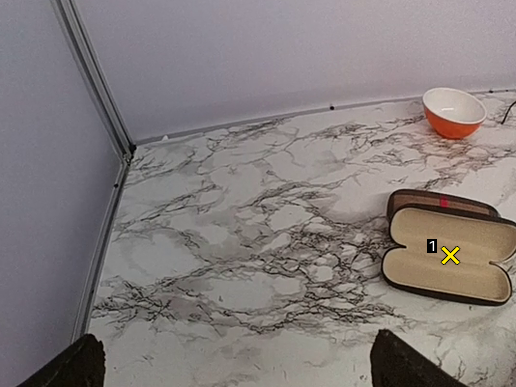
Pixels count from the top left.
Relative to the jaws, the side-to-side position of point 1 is 247 mm to the right.
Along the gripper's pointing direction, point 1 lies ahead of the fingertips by 189 mm.
